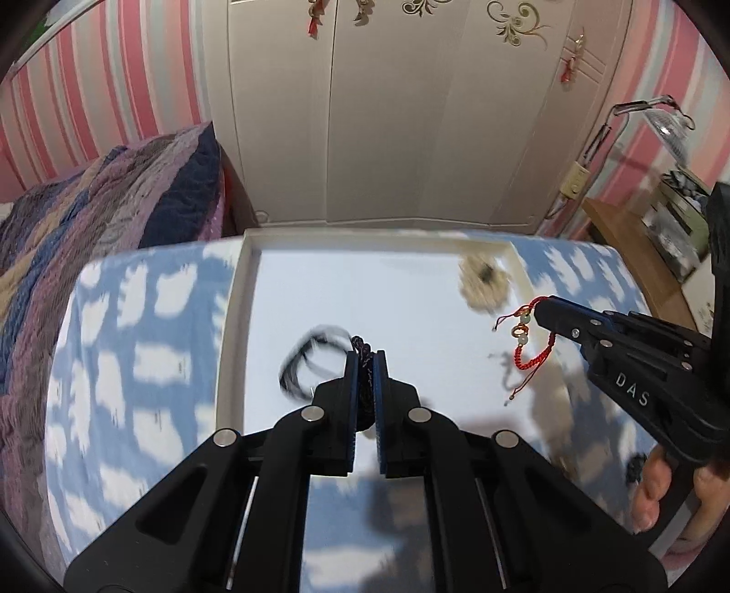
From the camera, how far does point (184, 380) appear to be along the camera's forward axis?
23.6cm

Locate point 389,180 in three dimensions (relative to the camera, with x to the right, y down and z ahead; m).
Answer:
(0.101, -0.451, 1.081)

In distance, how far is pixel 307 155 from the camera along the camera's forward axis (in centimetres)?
97.2

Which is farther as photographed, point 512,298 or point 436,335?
point 512,298

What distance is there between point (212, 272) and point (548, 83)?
4.209 feet

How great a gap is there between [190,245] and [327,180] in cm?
84.1

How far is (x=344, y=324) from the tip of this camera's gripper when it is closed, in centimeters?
17.0

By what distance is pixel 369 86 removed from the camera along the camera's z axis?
76.9 cm

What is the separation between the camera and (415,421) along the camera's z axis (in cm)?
7.4

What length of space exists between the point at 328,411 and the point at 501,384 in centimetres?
26.8

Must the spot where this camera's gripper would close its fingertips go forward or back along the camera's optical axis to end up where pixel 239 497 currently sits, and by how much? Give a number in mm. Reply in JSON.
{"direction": "back", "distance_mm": 80}

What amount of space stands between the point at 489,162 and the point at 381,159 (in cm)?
46.8

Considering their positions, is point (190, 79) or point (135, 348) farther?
point (190, 79)

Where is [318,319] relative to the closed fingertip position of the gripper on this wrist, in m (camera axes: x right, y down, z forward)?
(-0.049, -0.006, 0.168)

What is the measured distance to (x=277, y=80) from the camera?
707 mm

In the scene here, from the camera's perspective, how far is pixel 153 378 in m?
0.228

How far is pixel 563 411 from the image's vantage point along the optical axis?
24.9 cm

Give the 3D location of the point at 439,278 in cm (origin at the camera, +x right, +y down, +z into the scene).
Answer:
(9.4, -1.8, 34.8)

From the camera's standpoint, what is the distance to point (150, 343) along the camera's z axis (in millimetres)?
248

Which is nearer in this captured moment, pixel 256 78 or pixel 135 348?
pixel 135 348

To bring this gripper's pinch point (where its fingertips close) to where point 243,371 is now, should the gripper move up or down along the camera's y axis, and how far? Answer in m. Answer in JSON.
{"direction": "down", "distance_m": 0.044}

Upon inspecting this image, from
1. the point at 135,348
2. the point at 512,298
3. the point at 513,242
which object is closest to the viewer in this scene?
the point at 135,348

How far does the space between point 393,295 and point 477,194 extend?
103.0 cm

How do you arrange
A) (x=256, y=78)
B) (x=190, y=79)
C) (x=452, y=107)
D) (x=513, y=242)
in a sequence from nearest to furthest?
1. (x=513, y=242)
2. (x=256, y=78)
3. (x=452, y=107)
4. (x=190, y=79)

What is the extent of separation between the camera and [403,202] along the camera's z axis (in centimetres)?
116.4

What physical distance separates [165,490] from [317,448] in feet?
0.141

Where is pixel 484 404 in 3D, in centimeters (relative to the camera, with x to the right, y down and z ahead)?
(12.9, 12.1, 26.6)
